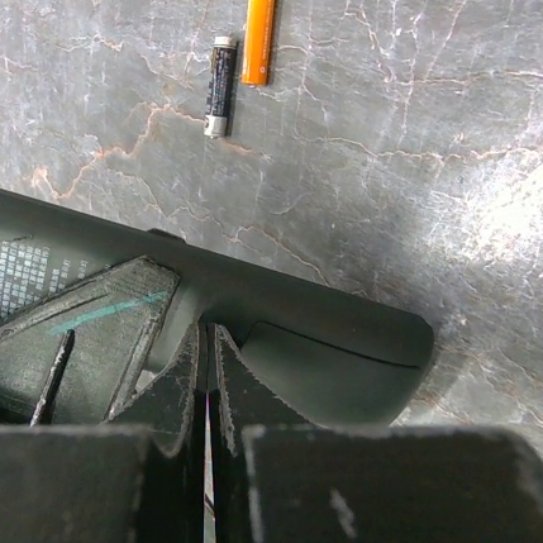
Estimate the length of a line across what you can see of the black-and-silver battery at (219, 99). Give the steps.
Physical size ≈ 4.2 cm
Edges: (215, 137), (226, 37)
Size in pixels = √((226 − 215)² + (137 − 37)²) = 101 px
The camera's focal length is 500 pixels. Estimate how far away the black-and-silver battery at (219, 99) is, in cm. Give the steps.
Depth = focal length × physical size / size in pixels = 500 × 4.2 / 101 = 20.8 cm
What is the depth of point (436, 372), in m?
0.166
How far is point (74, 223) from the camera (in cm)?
14.8
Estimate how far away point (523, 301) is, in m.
0.142
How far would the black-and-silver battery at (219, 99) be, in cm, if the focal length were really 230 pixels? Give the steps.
Depth = focal length × physical size / size in pixels = 230 × 4.2 / 101 = 9.6 cm
